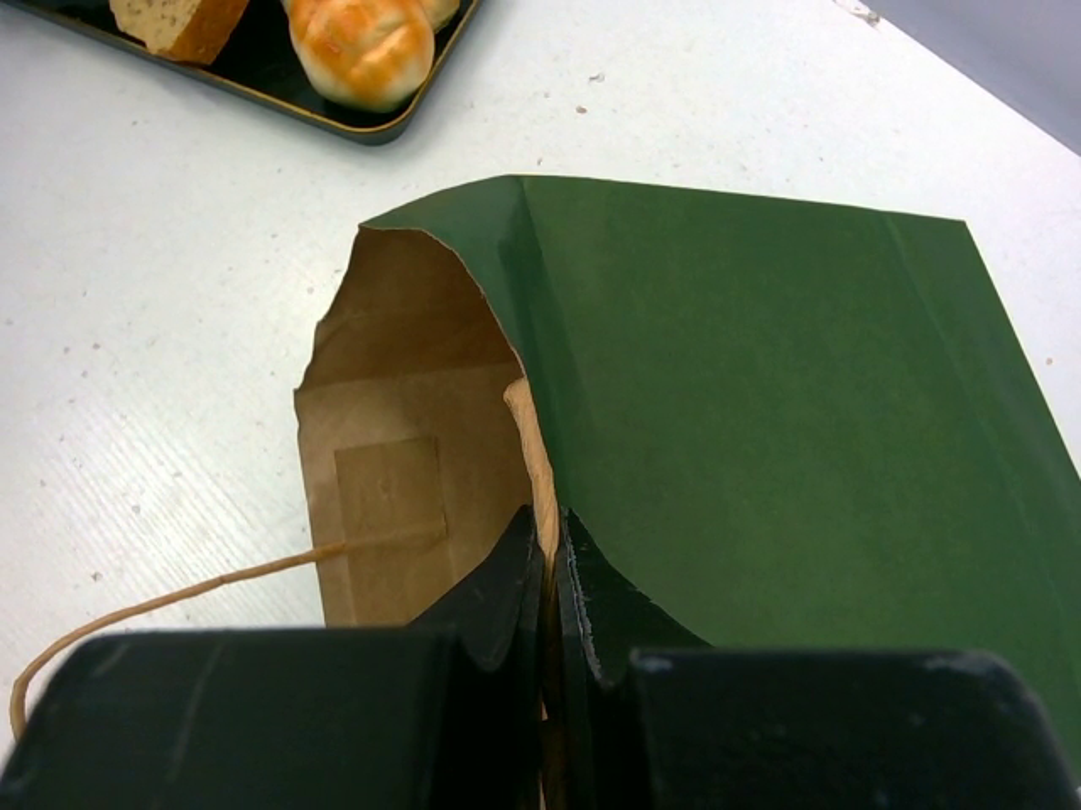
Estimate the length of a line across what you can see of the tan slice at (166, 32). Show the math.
Physical size ≈ 6.2 cm
Edge pixels: (122, 32), (232, 32)
Size in pixels = 232 - 122 = 110 px
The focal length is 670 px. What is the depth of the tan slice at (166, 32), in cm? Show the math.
Depth = focal length * physical size / size in pixels = 670 * 6.2 / 110 = 37.8 cm
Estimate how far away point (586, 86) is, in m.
0.423
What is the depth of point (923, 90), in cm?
44.0
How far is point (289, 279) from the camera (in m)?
0.373
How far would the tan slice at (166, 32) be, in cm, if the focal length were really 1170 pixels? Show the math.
Depth = focal length * physical size / size in pixels = 1170 * 6.2 / 110 = 65.9 cm
